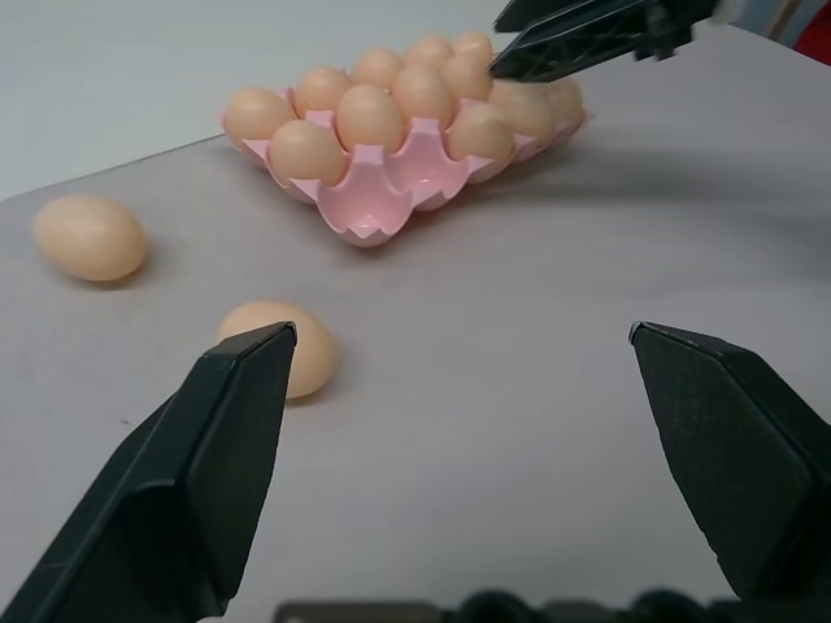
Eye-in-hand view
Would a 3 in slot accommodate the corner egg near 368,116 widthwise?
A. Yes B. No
A
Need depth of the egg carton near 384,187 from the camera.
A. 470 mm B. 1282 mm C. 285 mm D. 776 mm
C
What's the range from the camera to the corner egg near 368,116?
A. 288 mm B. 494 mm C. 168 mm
A
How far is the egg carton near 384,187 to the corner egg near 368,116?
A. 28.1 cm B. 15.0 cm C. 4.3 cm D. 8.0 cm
C
